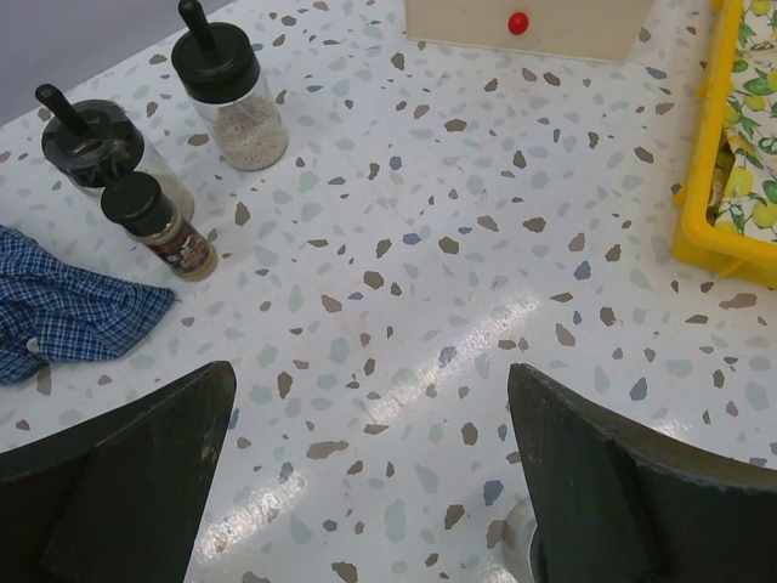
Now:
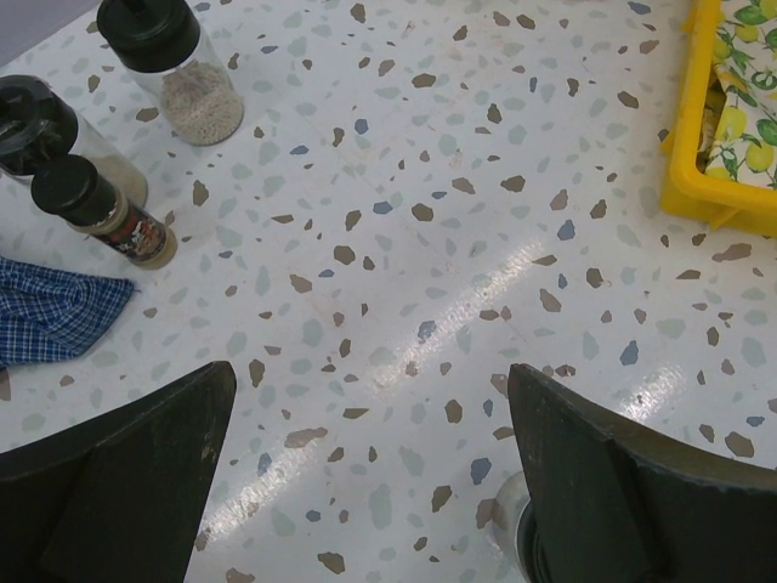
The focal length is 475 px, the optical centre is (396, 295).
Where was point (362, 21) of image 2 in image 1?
[401, 68]
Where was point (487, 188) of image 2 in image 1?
[510, 227]
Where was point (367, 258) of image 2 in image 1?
[395, 284]
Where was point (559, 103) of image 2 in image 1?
[579, 154]
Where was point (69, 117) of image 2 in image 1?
[138, 138]
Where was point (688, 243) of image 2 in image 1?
[697, 290]
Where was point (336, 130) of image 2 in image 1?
[372, 165]
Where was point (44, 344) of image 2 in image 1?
[88, 343]
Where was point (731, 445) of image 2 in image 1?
hidden
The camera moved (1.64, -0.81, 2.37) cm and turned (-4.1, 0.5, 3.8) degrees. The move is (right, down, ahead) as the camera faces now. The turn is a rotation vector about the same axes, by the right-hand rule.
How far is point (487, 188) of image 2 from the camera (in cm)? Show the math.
Same point in image 1: (510, 227)
Lens distortion: small
Corrected for the turn = (510, 227) rotated by (4.1, -0.5, -3.8) degrees = (501, 185)
Disparity in x = 501 − 487 = 14 px
Pixels from centre = 501 − 396 = 105 px
Depth = (focal length × move right − pixels from centre × move ahead) / disparity = (475 × 1.64 − 105 × 2.37) / 14 = (779 − 248.85) / 14 = 530.15 / 14 = 37.9 cm
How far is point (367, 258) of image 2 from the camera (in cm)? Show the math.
Same point in image 1: (395, 284)
Lens distortion: small
Corrected for the turn = (395, 284) rotated by (4.1, -0.5, -3.8) degrees = (389, 250)
Disparity in x = 389 − 367 = 22 px
Pixels from centre = 389 − 396 = -7 px
Depth = (focal length × move right − pixels from centre × move ahead) / disparity = (475 × 1.64 − (-7) × 2.37) / 22 = (779 − (-16.59)) / 22 = 795.59 / 22 = 36.2 cm
